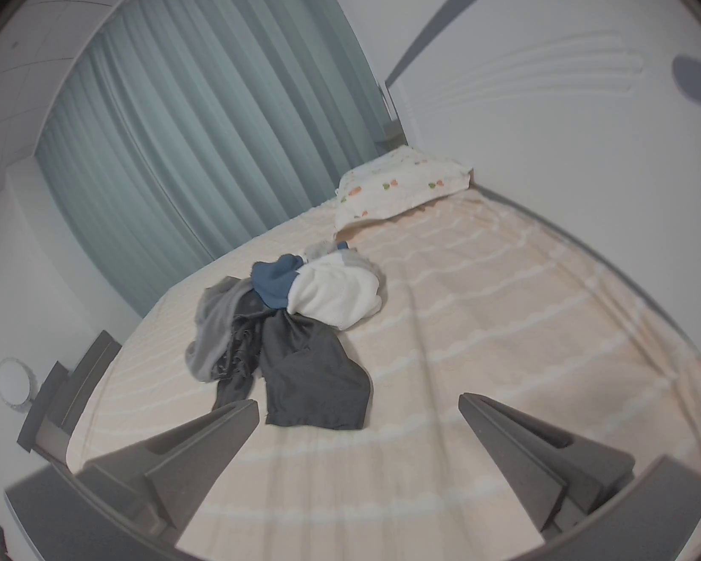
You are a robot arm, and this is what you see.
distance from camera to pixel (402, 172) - 61.1 cm.
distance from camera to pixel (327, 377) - 26.6 cm.
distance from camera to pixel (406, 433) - 19.1 cm.
